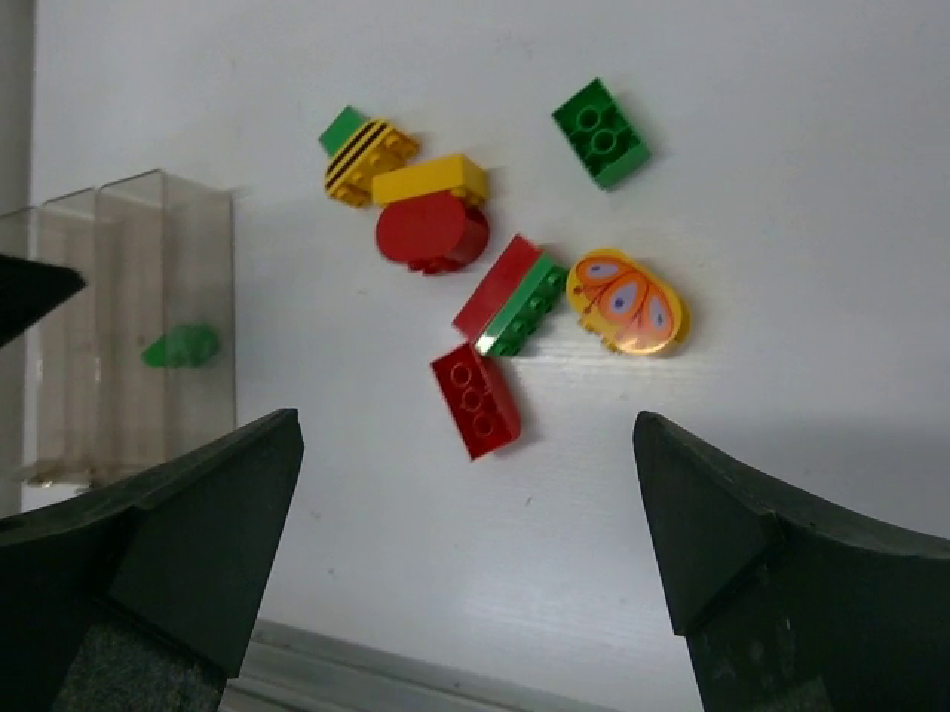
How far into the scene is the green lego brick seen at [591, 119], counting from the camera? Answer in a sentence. From the lens, the green lego brick seen at [591, 119] is about 31.3 cm away.
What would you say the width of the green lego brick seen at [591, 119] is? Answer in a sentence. A gripper closing on the green lego brick seen at [591, 119] needs an opening of about 3.2 cm.
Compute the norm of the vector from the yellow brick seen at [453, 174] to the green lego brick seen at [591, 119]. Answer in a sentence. The segment joining the yellow brick seen at [453, 174] and the green lego brick seen at [591, 119] has a length of 8.2 cm.
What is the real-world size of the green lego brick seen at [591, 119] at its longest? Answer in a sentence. End to end, the green lego brick seen at [591, 119] spans about 5.2 cm.
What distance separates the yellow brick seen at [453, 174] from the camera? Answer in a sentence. The yellow brick seen at [453, 174] appears at a camera distance of 33.3 cm.
